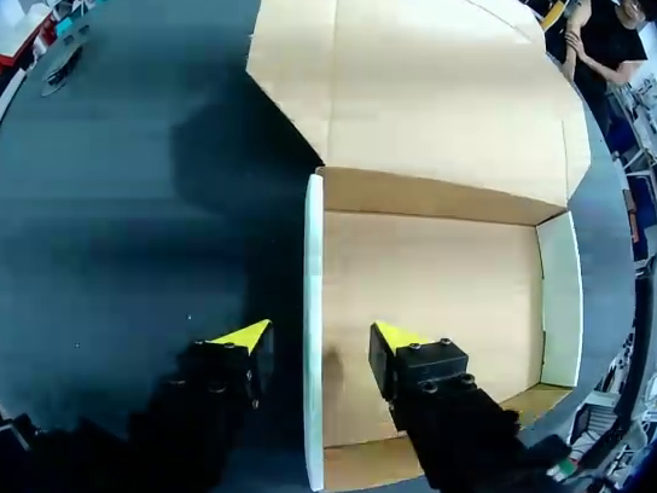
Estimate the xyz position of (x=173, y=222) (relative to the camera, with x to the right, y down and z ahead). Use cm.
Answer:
(-8.6, -1.2, 12.2)

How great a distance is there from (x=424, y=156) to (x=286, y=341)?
0.109 m

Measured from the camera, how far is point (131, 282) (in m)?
0.112

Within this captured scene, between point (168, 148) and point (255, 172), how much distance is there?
0.063 meters

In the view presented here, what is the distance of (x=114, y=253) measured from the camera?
11.3 centimetres

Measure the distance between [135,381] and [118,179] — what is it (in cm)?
12.6

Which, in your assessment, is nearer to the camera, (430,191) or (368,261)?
(430,191)

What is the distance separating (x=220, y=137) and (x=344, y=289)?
0.115 meters

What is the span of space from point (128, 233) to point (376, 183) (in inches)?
5.52

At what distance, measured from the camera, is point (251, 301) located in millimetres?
123

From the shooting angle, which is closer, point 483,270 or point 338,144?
point 338,144

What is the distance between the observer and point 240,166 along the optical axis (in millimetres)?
134

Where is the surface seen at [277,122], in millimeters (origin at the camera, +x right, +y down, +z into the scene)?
(-32, -76, 142)

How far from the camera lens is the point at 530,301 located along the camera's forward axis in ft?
0.481

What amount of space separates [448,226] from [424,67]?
9.4 centimetres

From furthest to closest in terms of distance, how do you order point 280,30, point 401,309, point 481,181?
point 401,309
point 481,181
point 280,30

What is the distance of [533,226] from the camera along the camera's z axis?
15.9cm

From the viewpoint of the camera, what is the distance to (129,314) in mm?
109

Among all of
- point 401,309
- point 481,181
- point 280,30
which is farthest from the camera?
point 401,309

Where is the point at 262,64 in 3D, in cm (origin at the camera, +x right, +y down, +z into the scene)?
(-2.7, -7.3, 8.2)

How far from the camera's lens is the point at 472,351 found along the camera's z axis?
0.134 meters

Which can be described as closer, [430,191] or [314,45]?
[314,45]

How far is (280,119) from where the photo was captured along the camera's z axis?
14.3cm
